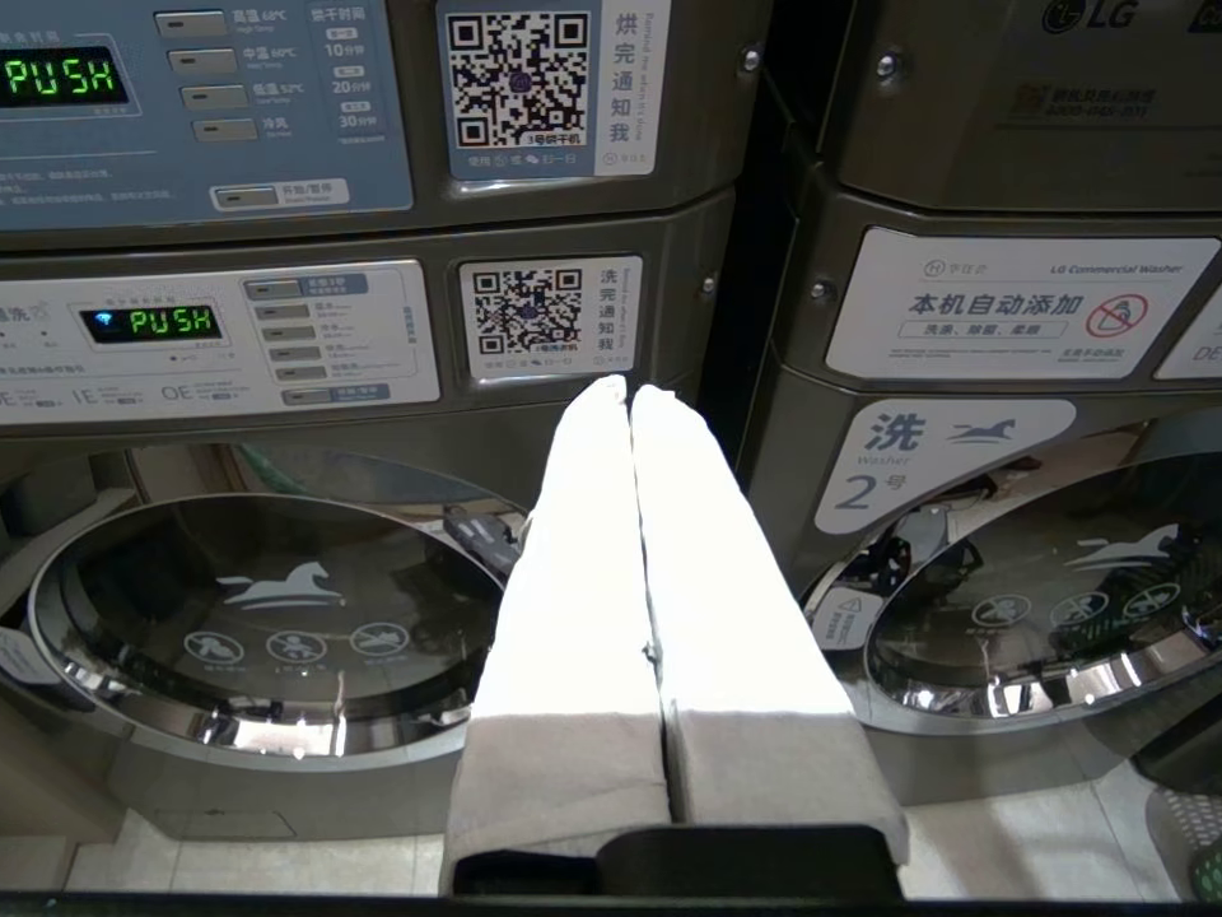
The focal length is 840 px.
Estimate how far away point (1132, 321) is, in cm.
49.2
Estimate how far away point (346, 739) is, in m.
0.873
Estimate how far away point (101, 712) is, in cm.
79.6
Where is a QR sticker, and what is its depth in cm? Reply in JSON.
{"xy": [519, 52], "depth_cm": 36.2}
